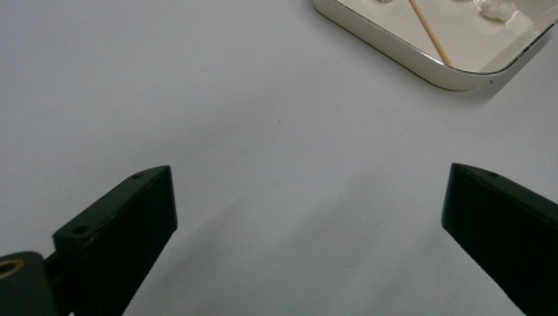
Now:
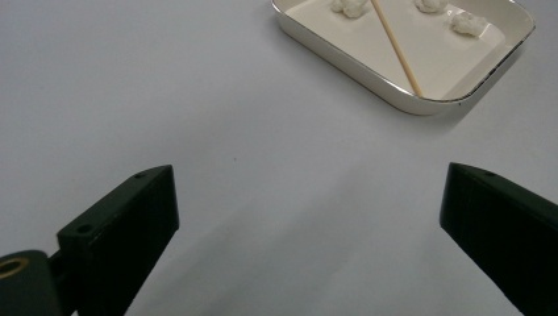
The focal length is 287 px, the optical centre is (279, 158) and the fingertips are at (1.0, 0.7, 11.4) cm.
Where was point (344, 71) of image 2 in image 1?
[377, 48]
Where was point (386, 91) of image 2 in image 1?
[420, 64]
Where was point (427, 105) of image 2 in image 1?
[460, 77]
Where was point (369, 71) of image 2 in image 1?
[402, 43]
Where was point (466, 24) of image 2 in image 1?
[496, 8]
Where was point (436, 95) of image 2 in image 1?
[469, 69]
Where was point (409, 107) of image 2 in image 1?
[443, 81]
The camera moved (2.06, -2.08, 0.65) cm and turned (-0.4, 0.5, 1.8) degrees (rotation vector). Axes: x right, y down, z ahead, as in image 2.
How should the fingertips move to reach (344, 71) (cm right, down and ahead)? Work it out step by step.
Match in image 1: (377, 48)
Lens distortion: small
Corrected for the turn = (377, 48) rotated by (0.4, -0.5, -1.8) degrees = (371, 43)
Disparity in y = 43 - 71 = -28 px
Pixels from centre = 43 - 158 = -115 px
Depth = (focal length * move down - pixels from centre * move ahead) / disparity = (287 * (-2.08) - (-115) * 0.65) / (-28) = (-596.96 - (-74.75)) / (-28) = -522.21 / (-28) = 18.7 cm
Right of the camera = (x - centre x) * depth / focal length = (344 - 279) * 18.7 / 287 = 4.2 cm
Down from the camera = (y - centre y) * depth / focal length = (71 - 158) * 18.7 / 287 = -5.7 cm
Offset = (right, down, depth) - fingertips = (4.2, -5.7, 18.7) - (1.0, 0.7, 11.4) = (3.2, -6.4, 7.3) cm
Would the fingertips close on that exact spot? no
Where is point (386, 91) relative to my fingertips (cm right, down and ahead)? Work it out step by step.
Match in image 1: (420, 64)
Lens distortion: small
Corrected for the turn = (420, 64) rotated by (0.4, -0.5, -1.8) degrees = (414, 58)
Disparity in y = 58 - 91 = -33 px
Pixels from centre = 58 - 158 = -100 px
Depth = (focal length * move down - pixels from centre * move ahead) / disparity = (287 * (-2.08) - (-100) * 0.65) / (-33) = (-596.96 - (-65)) / (-33) = -531.96 / (-33) = 16.1 cm
Right of the camera = (x - centre x) * depth / focal length = (386 - 279) * 16.1 / 287 = 6.0 cm
Down from the camera = (y - centre y) * depth / focal length = (91 - 158) * 16.1 / 287 = -3.8 cm
Offset = (right, down, depth) - fingertips = (6.0, -3.8, 16.1) - (1.0, 0.7, 11.4) = (5.0, -4.5, 4.7) cm
Would the fingertips close on that exact spot? no
